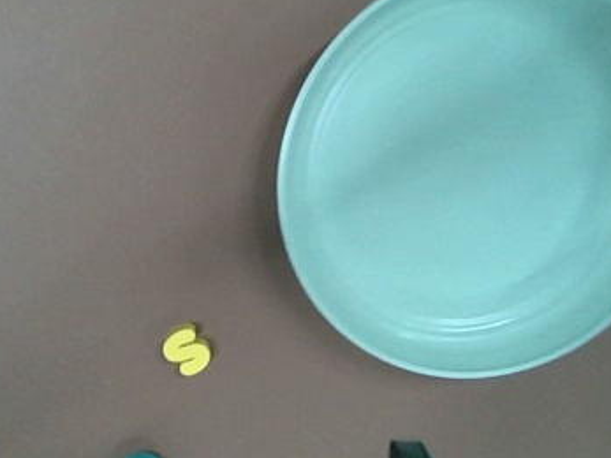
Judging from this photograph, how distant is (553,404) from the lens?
0.388 metres

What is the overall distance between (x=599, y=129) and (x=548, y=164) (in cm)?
2.9

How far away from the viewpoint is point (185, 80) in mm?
314

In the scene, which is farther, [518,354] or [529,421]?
[529,421]

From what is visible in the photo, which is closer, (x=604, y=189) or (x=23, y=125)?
(x=23, y=125)

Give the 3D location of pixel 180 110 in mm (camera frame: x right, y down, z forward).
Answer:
(-59, -56, 317)

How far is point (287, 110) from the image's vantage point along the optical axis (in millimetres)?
324

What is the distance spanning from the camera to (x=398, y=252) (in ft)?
1.139

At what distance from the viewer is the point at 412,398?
0.375 m

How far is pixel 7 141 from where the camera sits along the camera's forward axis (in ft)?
1.011

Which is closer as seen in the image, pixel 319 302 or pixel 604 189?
pixel 319 302

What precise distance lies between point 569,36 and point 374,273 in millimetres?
145

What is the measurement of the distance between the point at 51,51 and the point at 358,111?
145mm

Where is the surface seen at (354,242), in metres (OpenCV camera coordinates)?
(0.024, 0.006, 0.342)

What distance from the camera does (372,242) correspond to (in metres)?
0.344

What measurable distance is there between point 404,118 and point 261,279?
105mm

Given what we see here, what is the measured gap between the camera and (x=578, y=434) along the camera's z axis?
396 millimetres

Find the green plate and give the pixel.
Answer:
(488, 162)
